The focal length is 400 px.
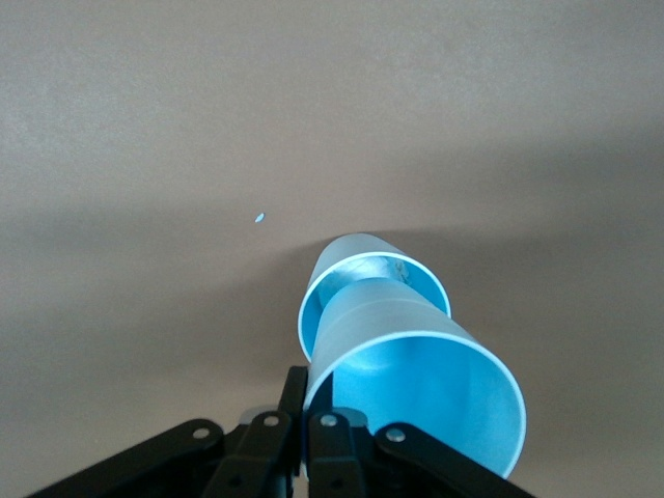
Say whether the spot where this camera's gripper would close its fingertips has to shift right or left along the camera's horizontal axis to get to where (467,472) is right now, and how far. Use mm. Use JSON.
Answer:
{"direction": "right", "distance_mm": 42}

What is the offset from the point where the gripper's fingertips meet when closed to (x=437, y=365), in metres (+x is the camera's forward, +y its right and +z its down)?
(0.026, 0.059, -0.009)

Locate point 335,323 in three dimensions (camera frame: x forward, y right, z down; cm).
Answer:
(16.2, 0.0, 2.8)

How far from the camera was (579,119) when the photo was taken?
0.257m

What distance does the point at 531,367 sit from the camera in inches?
12.10

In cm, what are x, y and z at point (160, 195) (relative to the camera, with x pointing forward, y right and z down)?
(25.4, -11.1, -3.7)

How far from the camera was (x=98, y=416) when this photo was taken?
0.974 feet

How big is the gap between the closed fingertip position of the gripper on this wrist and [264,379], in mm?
142

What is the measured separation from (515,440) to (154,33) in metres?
0.268

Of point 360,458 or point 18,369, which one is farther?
point 18,369

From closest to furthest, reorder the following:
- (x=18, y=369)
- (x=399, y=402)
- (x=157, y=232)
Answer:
(x=399, y=402) → (x=157, y=232) → (x=18, y=369)

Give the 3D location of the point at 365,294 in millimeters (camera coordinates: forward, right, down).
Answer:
(181, 14, 18)

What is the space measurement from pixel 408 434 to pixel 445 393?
0.247 ft

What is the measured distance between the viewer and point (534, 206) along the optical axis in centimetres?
27.1

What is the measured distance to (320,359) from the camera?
0.143 metres

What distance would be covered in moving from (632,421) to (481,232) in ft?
0.710

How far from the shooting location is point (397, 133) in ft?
0.828

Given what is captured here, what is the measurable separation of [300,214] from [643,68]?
23.4 cm

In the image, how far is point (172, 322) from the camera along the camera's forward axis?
0.917 ft

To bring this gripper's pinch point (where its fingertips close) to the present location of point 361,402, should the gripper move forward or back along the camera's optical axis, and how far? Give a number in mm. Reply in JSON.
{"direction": "forward", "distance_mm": 33}

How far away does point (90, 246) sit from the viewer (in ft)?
0.857

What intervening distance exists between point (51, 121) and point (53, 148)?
1.6 cm

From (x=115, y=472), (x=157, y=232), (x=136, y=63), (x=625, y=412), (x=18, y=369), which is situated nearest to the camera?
(x=115, y=472)

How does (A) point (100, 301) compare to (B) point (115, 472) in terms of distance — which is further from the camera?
(A) point (100, 301)

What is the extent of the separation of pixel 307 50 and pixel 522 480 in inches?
14.71

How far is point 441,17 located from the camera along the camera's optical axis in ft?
0.771

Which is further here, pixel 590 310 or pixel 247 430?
pixel 590 310
